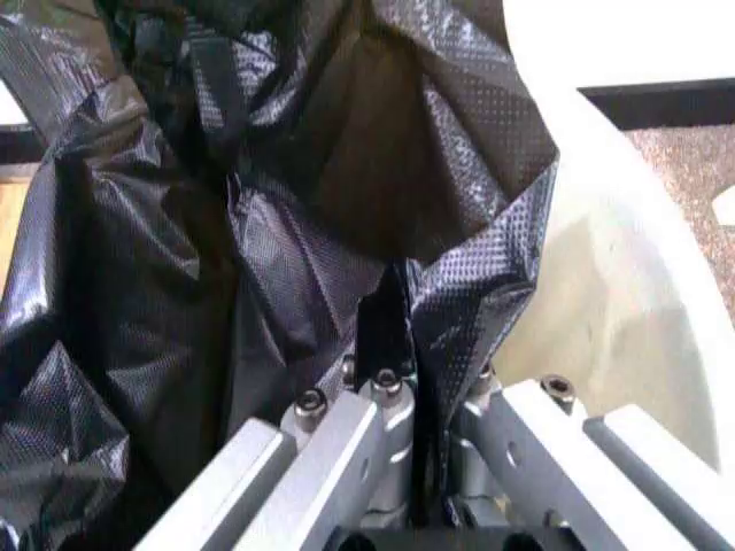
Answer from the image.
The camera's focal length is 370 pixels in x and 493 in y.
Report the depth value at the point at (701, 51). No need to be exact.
Looking through the camera, the point at (701, 51) is about 15 inches away.
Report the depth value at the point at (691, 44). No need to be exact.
Looking through the camera, the point at (691, 44) is about 15 inches away.
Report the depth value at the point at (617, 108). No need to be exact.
Looking through the camera, the point at (617, 108) is about 18 inches away.
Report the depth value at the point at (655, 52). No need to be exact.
Looking through the camera, the point at (655, 52) is about 16 inches away.
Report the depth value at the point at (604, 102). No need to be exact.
Looking through the camera, the point at (604, 102) is about 17 inches away.
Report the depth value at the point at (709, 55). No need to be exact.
Looking through the camera, the point at (709, 55) is about 16 inches away.
